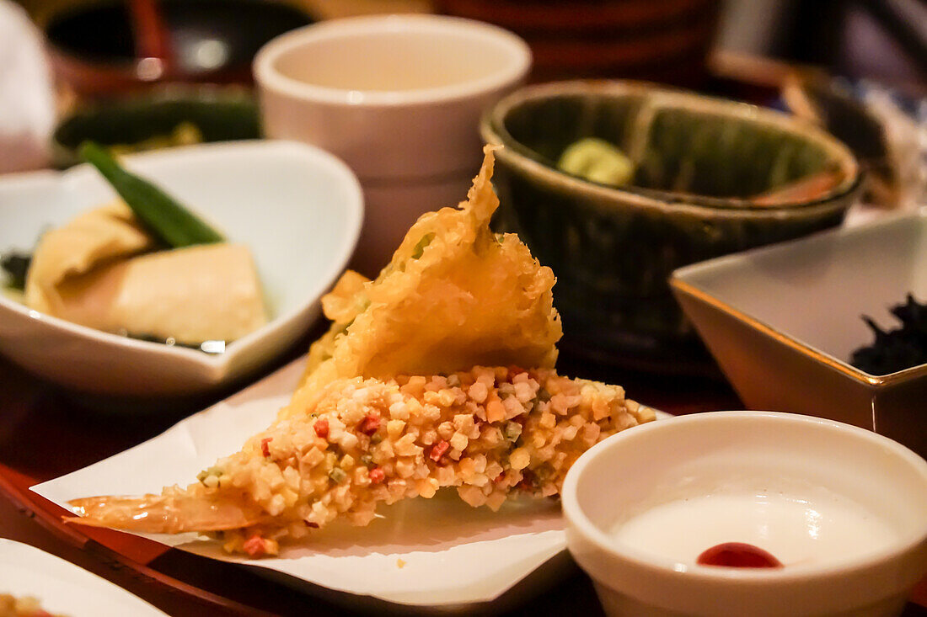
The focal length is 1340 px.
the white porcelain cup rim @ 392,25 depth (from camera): 46 centimeters
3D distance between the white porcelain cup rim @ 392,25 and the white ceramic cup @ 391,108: 7 centimeters
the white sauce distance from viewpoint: 28 centimeters
